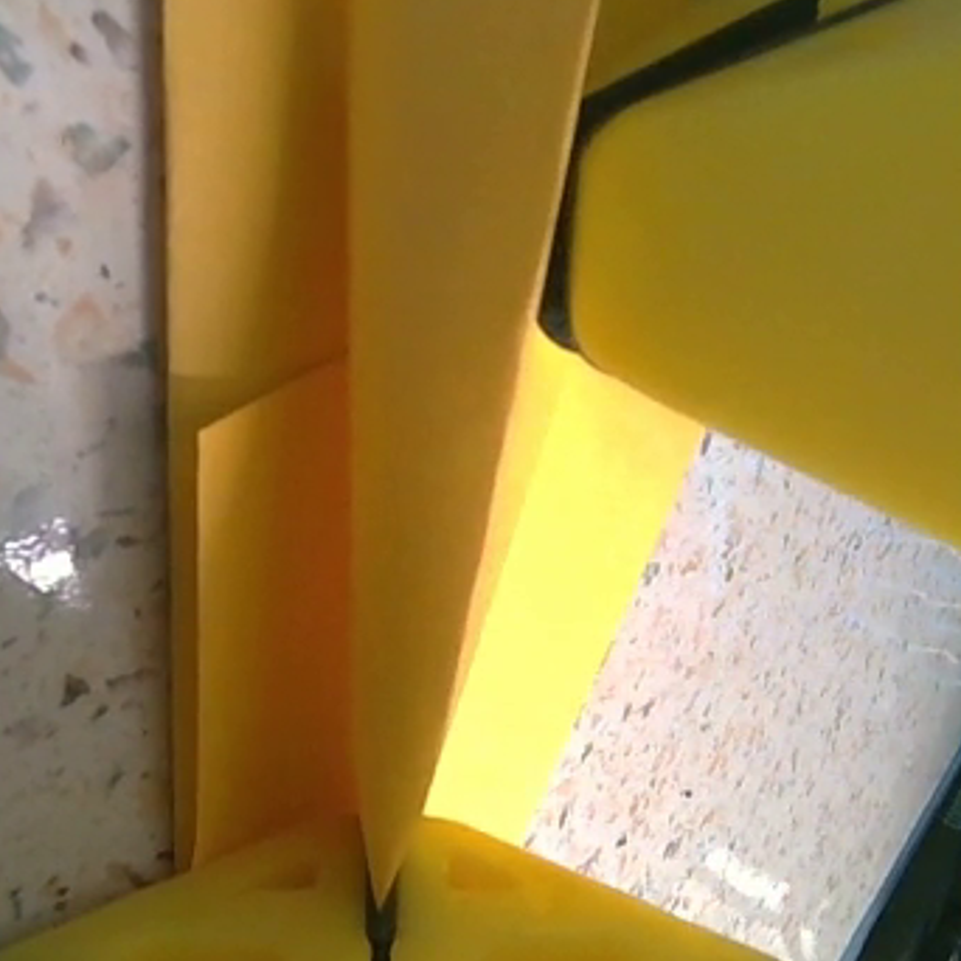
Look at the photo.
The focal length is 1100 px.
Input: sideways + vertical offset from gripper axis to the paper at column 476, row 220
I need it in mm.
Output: Right by 5 mm / up by 56 mm
